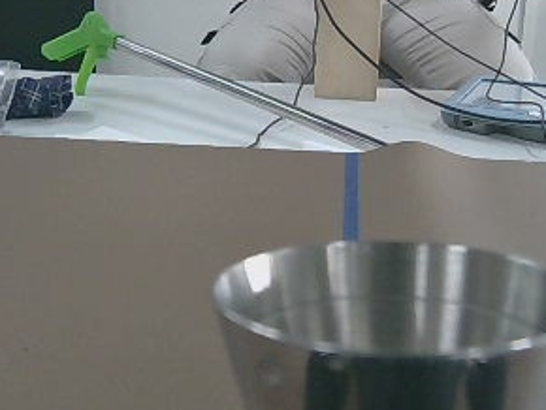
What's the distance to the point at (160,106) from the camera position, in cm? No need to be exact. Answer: about 122 cm
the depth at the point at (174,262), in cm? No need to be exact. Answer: about 50 cm
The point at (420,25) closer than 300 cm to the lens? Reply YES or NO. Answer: YES
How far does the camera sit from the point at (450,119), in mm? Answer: about 1152 mm
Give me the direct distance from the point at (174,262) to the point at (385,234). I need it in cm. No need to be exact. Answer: about 13 cm
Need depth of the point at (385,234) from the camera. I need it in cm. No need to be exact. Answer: about 54 cm
